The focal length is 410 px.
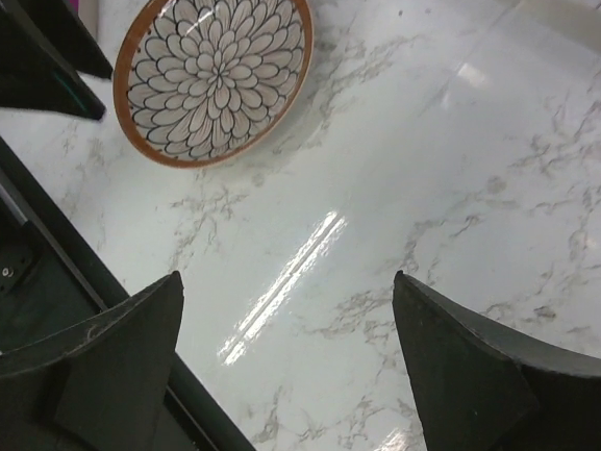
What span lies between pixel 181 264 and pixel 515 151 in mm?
295

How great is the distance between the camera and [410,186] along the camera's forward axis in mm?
324

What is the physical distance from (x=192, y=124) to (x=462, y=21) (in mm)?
254

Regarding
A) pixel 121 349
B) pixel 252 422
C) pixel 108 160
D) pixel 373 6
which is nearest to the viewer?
pixel 121 349

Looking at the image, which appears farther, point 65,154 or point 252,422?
point 65,154

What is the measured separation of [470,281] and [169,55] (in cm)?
35.4

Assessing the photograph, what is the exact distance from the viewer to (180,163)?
35.9cm

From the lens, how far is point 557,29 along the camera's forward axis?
0.26m

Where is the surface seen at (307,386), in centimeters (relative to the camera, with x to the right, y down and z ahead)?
(0.6, 12.9, 32.3)

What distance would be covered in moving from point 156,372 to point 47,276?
1.262 ft

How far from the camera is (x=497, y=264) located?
29.4 cm

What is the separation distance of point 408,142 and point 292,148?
0.10 m

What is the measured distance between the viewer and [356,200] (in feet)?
1.10

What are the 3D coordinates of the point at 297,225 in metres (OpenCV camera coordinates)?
(-0.003, 0.000, 0.349)

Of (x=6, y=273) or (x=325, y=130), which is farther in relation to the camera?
(x=6, y=273)

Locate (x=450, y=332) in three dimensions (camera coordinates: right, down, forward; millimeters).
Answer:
(35, 25, 96)

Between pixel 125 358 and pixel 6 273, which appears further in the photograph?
pixel 6 273

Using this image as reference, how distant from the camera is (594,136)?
0.947 ft

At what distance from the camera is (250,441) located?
1.085ft

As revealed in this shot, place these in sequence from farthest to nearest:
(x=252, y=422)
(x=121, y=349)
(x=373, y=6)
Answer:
(x=373, y=6)
(x=252, y=422)
(x=121, y=349)

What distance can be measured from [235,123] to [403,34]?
0.17m

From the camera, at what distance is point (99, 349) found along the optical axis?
84mm

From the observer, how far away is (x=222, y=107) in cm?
38.6
